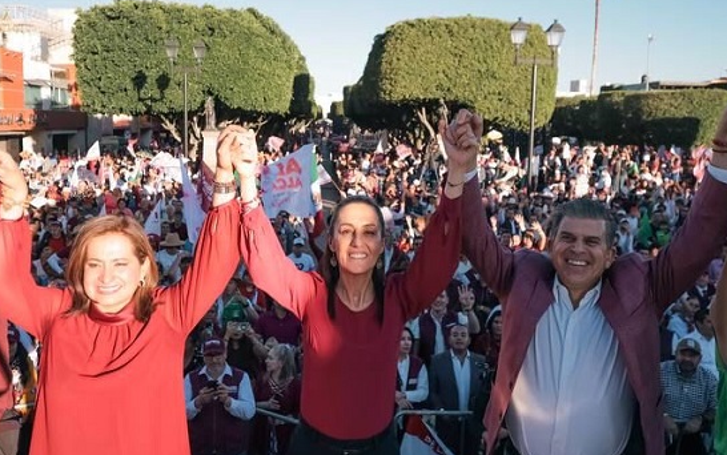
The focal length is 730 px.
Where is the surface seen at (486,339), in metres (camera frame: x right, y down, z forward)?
(1.04, 0.96, 6.24)

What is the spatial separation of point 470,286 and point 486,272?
526 cm

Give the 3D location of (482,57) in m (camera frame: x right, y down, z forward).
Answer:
(5.26, -7.54, 32.79)

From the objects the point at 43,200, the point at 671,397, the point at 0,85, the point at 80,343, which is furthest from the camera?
the point at 0,85

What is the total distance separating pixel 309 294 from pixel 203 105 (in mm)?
32946

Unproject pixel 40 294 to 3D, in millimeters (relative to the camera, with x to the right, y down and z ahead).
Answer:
(-978, 204, 2149)

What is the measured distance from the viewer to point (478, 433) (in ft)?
16.8

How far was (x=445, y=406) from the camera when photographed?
5216 millimetres

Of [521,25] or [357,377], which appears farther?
[521,25]

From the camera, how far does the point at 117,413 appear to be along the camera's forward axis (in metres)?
2.07

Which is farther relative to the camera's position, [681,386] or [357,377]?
[681,386]

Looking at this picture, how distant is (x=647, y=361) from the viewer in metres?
2.33

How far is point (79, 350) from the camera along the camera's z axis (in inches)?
82.1

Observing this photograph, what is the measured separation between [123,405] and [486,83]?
106 feet

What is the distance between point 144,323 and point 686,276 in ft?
5.55

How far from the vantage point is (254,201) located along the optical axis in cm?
225

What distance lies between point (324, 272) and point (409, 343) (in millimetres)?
3244

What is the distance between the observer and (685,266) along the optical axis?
232cm

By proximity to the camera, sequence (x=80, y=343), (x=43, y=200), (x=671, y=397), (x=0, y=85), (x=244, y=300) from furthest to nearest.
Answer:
(x=0, y=85)
(x=43, y=200)
(x=244, y=300)
(x=671, y=397)
(x=80, y=343)

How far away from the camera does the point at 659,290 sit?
239 cm

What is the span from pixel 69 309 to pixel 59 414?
31cm

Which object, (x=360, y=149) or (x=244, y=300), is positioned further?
(x=360, y=149)

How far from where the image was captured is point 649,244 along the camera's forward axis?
1226 centimetres
